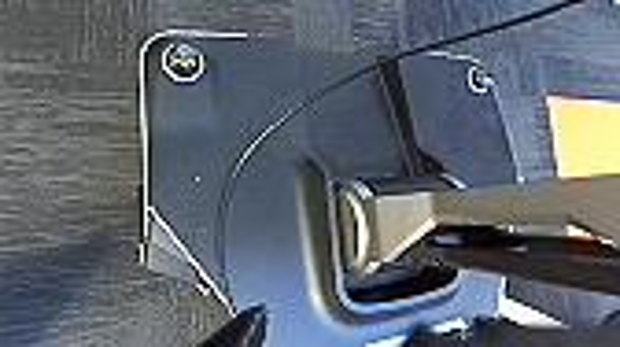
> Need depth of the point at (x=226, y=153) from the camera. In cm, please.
Looks like 43.6 centimetres.
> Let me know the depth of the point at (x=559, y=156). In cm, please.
I'd estimate 110.3 centimetres.
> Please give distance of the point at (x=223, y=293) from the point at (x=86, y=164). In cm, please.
Straight line: 42.5 centimetres.
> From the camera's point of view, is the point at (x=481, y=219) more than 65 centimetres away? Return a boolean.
false
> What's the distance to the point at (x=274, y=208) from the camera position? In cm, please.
44.1 centimetres.
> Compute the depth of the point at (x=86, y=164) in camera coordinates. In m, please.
It's roughly 0.625 metres from the lens.
